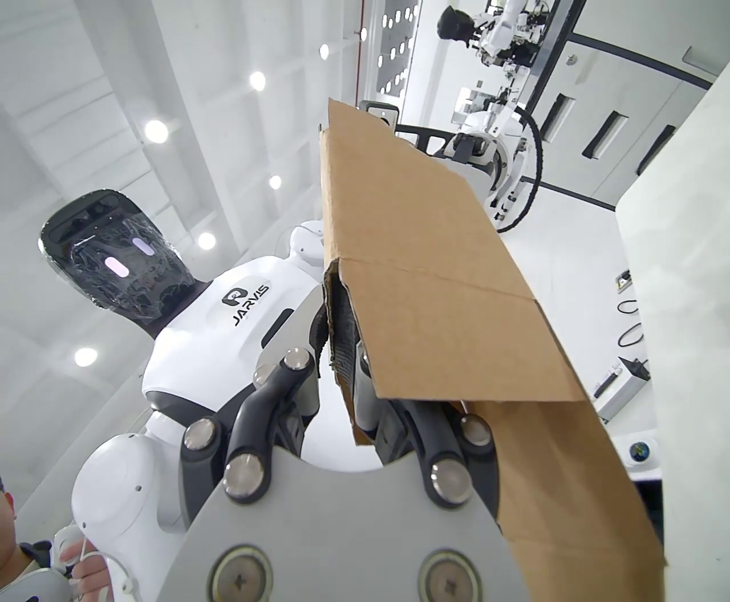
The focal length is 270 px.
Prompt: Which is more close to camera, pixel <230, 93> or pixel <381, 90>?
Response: pixel <230, 93>

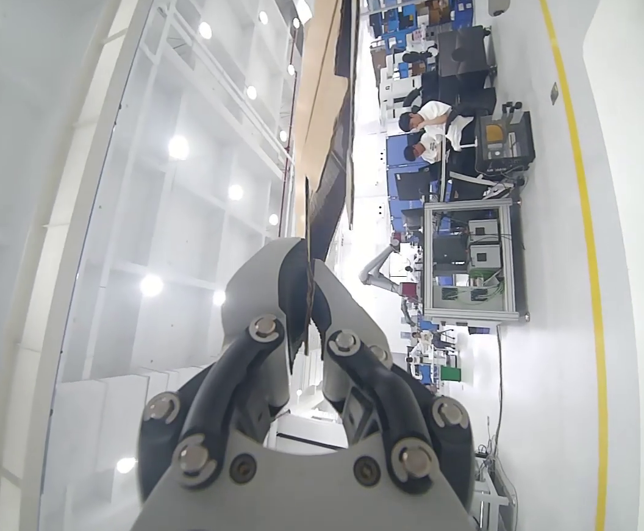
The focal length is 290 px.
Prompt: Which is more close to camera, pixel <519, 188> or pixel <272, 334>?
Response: pixel <272, 334>

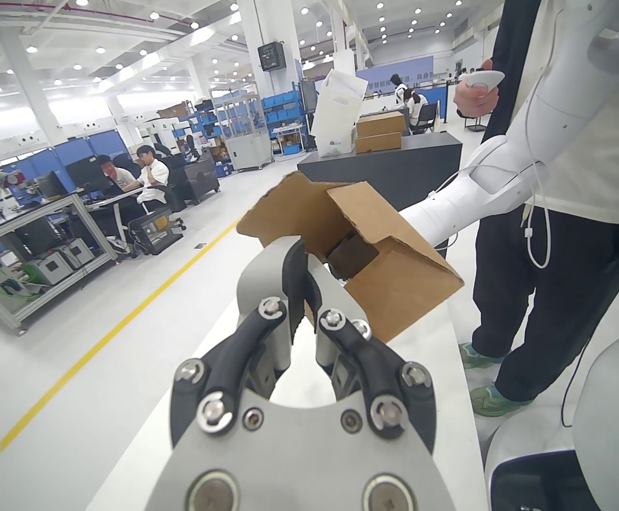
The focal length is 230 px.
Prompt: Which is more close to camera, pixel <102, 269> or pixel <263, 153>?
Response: pixel <102, 269>

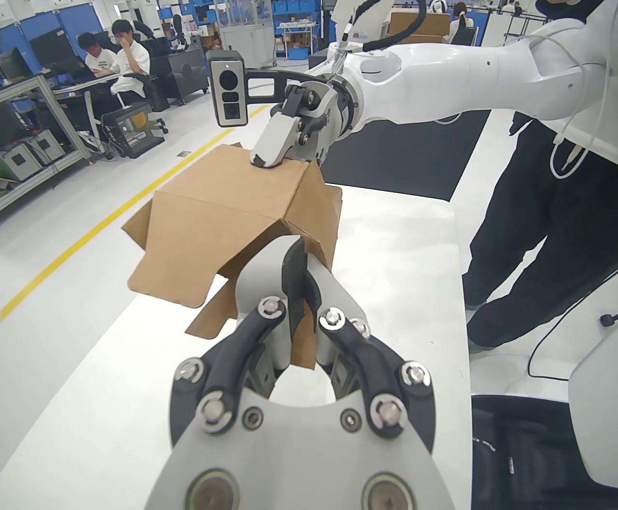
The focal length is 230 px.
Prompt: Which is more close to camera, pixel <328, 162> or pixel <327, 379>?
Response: pixel <327, 379>

